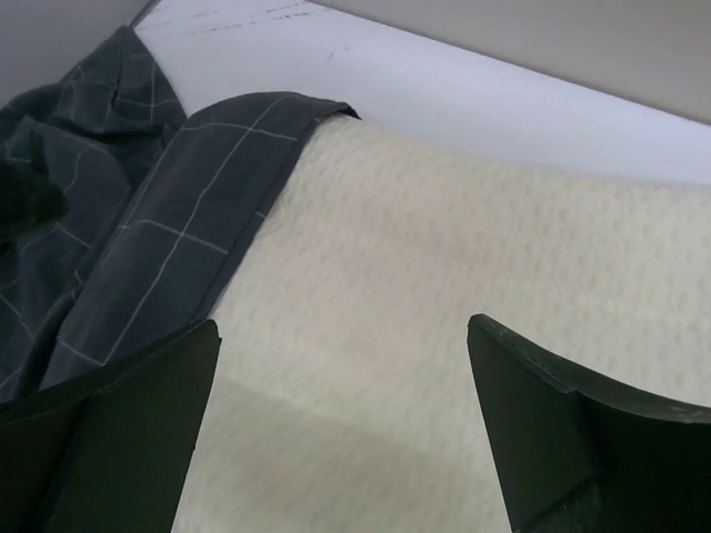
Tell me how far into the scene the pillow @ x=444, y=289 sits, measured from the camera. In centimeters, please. 27 cm.
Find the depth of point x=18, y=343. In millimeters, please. 418 mm.
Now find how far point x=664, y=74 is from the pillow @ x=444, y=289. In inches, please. 11 in.
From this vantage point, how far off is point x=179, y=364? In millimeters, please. 117 mm.
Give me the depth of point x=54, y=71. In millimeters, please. 607 mm.
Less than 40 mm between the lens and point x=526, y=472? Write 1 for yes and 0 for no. 0
